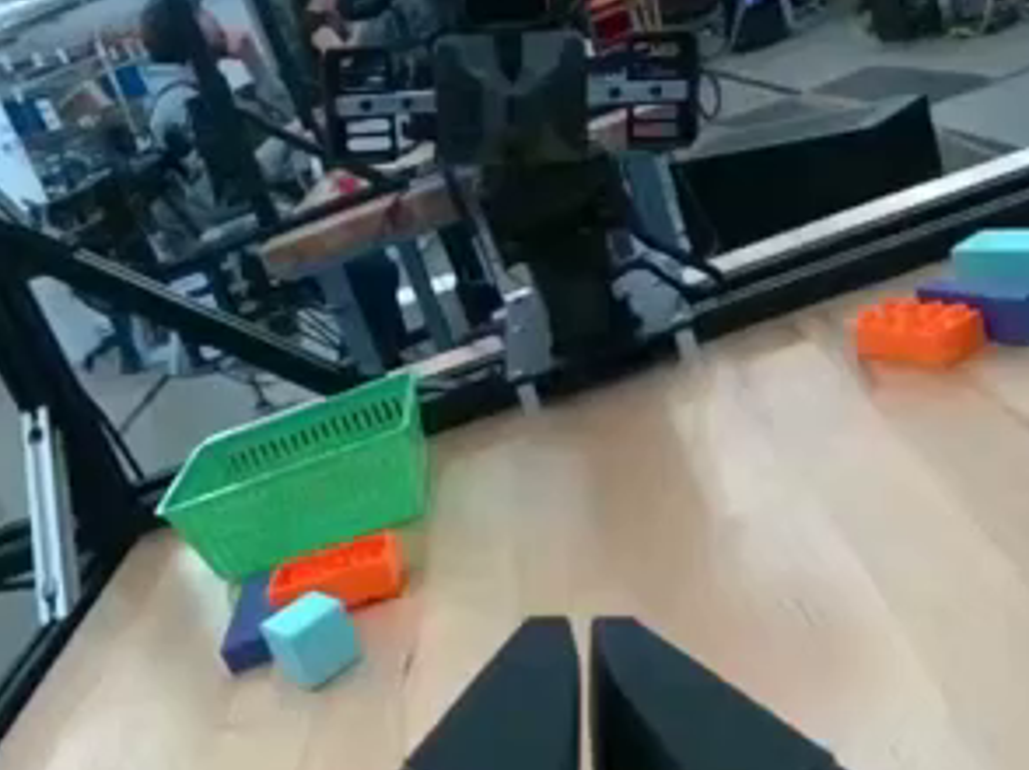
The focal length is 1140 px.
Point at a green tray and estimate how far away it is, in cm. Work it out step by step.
Location: (302, 477)
Endpoints: (178, 524), (422, 439)
Size in the image = √((422 − 178)² + (524 − 439)²) = 258 px
Actual size ≈ 14.7 cm
Distance from the camera = focal length × actual size / size in the image = 1140 × 14.7 / 258 = 65.0 cm
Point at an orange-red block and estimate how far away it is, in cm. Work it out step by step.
Location: (358, 572)
Endpoints: (270, 602), (400, 559)
Size in the image = √((400 − 270)² + (602 − 559)²) = 137 px
Actual size ≈ 6.9 cm
Distance from the camera = focal length × actual size / size in the image = 1140 × 6.9 / 137 = 57.4 cm
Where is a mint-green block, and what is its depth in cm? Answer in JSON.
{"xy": [1009, 257], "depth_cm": 59.7}
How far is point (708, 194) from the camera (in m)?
2.74
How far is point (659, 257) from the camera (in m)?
0.78
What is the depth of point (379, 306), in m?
2.08
